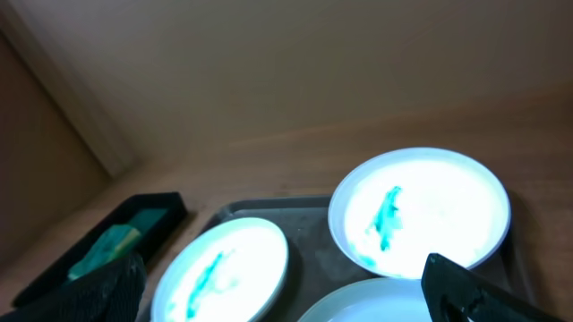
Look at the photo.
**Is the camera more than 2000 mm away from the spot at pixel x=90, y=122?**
no

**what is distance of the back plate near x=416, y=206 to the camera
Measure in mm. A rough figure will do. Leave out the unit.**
338

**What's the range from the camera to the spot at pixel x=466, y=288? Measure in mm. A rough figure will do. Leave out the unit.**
73

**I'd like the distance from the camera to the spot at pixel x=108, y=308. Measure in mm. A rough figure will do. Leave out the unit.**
77

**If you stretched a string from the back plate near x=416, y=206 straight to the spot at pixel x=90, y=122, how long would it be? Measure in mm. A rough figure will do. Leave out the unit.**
949

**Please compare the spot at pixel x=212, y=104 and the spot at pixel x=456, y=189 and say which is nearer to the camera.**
spot at pixel x=456, y=189

